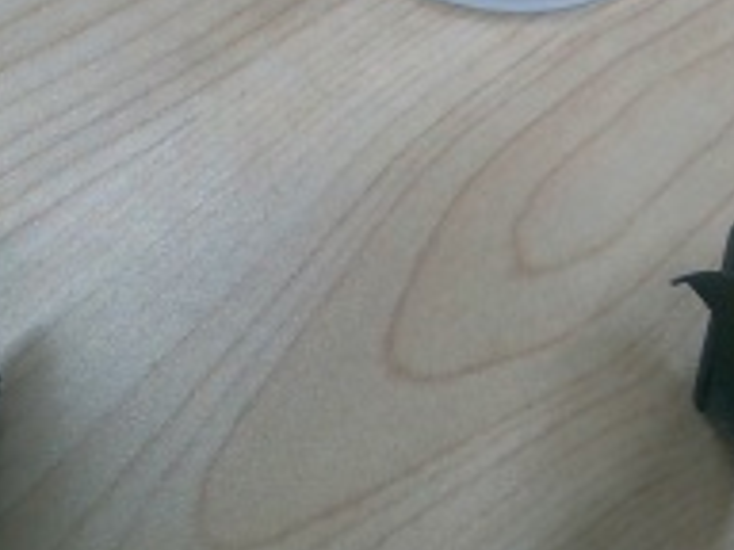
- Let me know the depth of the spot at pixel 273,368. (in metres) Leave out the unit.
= 0.100
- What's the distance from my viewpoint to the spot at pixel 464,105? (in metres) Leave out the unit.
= 0.118
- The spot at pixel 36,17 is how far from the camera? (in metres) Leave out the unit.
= 0.117
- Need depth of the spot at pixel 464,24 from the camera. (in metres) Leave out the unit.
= 0.124
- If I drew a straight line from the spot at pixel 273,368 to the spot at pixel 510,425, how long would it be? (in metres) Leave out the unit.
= 0.029
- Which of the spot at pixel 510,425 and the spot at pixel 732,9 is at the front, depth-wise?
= spot at pixel 510,425
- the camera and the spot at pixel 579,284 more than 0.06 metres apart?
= Yes
